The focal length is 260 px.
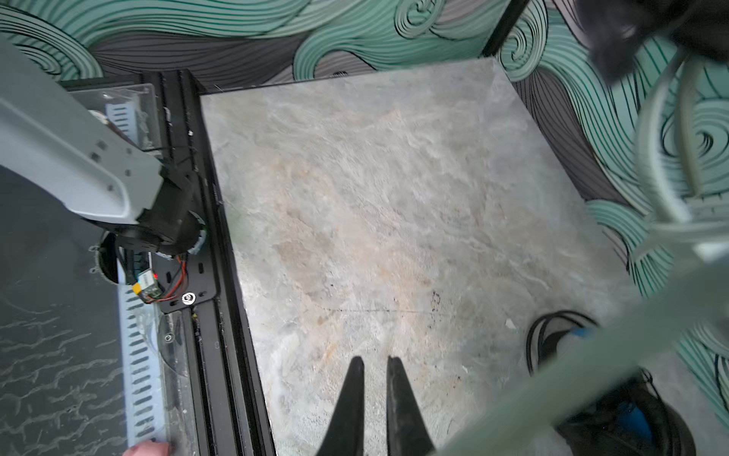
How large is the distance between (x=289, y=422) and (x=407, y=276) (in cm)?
25.7

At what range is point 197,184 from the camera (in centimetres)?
41.4

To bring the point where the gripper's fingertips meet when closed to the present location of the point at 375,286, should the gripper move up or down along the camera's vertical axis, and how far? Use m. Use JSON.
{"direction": "down", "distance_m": 0.045}

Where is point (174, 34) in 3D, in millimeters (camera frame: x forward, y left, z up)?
(439, 345, 304)

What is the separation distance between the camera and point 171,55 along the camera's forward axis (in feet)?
1.521

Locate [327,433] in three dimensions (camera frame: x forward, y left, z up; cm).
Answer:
(6.4, 1.2, -4.9)

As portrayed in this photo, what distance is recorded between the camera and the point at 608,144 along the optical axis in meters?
0.531

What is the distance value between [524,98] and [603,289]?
1.508 feet

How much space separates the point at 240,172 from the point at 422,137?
361 mm

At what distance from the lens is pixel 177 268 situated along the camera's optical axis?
0.366 meters

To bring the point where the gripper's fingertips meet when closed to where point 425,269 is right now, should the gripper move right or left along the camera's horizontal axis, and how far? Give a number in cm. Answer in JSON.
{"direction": "right", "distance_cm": 8.9}

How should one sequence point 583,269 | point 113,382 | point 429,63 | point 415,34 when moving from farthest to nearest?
point 429,63 → point 415,34 → point 583,269 → point 113,382

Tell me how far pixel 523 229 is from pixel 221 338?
0.557 meters

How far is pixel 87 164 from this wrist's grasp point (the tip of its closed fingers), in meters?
0.248

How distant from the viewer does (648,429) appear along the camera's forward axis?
356 millimetres

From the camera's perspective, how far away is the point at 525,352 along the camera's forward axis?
434 mm

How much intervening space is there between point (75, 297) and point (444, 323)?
52.3cm

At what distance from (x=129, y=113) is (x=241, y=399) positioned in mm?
473

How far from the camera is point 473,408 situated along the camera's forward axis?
1.278 feet

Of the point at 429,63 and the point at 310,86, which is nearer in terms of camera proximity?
the point at 310,86

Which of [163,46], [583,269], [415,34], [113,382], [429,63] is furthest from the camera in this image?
[429,63]

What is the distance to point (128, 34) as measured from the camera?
41.8 cm

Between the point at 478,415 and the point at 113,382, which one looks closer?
the point at 113,382

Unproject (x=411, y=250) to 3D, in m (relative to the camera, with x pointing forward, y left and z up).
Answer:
(0.457, -0.065, -0.044)

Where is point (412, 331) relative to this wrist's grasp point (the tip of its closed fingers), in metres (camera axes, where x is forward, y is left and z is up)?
(0.316, -0.061, -0.110)

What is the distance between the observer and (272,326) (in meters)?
0.376

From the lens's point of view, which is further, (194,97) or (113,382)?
(194,97)
